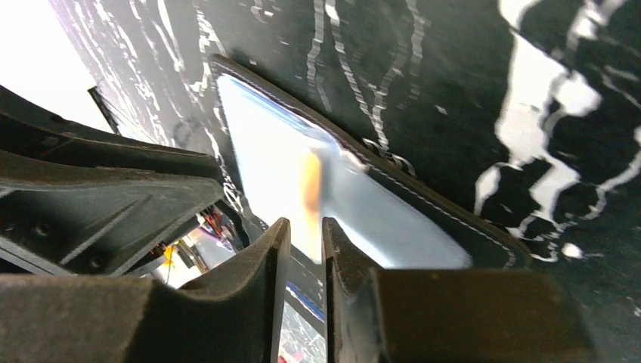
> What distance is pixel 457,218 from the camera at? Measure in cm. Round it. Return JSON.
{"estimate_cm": 10}
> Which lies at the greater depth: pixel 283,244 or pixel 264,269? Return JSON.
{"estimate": "pixel 283,244"}
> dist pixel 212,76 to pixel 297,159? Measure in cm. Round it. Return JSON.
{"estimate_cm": 8}
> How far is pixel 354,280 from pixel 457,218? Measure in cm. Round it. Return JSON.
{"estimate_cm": 5}
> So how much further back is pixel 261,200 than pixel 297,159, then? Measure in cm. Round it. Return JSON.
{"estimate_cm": 6}
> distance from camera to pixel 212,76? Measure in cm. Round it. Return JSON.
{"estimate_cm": 19}
